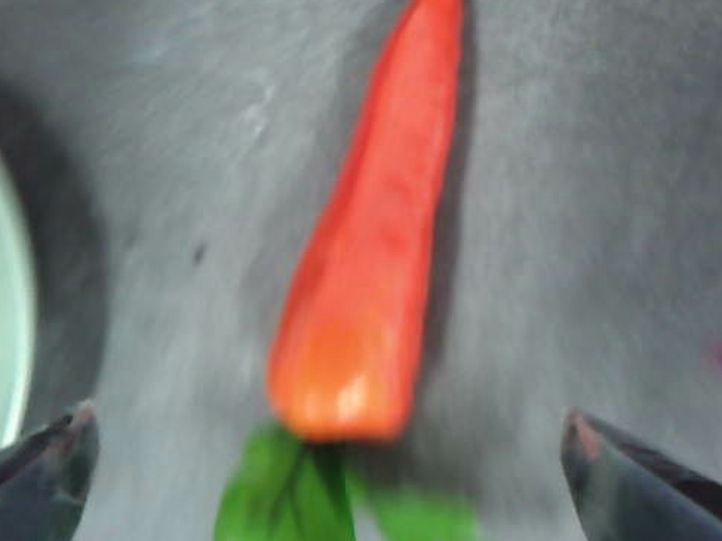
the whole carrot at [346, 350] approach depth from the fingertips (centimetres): 3.9
